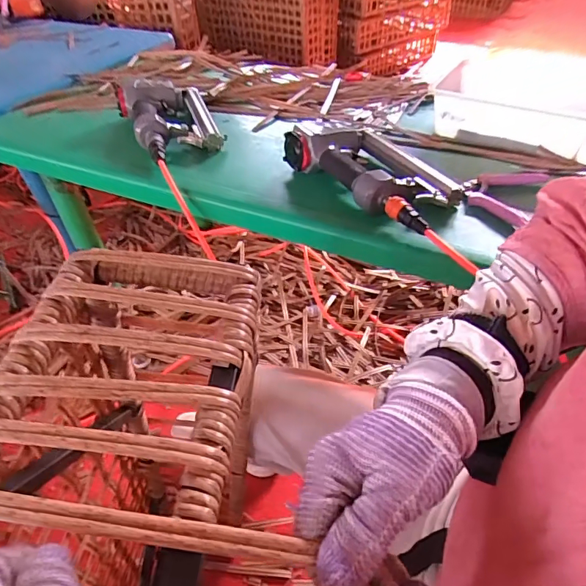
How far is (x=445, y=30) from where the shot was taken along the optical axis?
7.672 feet

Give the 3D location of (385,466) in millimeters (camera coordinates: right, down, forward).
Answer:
(42, 79, 191)

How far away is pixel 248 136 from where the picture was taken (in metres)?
0.815

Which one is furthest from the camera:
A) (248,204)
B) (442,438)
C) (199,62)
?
(199,62)

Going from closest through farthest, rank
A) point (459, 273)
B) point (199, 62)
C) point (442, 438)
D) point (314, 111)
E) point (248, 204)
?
point (442, 438), point (459, 273), point (248, 204), point (314, 111), point (199, 62)

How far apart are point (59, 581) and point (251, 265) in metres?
1.170

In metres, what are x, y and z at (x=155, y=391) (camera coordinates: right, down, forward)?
(-0.075, 0.054, 0.237)

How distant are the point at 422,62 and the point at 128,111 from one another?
2.147m

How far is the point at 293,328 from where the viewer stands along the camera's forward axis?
110.4 cm

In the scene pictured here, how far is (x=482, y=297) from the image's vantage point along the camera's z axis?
277 millimetres

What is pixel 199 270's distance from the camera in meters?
0.315

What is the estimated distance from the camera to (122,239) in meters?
1.466

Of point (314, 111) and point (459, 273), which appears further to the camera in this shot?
point (314, 111)

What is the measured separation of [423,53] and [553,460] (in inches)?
105.38

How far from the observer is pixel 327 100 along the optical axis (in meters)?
0.921

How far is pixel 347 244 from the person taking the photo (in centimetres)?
60.1

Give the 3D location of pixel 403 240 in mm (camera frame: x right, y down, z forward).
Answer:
(142, -66, 565)

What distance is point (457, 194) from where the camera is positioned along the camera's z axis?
1.966 feet

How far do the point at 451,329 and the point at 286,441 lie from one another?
0.268 metres

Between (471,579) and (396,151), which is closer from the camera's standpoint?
(471,579)

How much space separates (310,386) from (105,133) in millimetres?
643

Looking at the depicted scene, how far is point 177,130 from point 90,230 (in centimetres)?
40.7
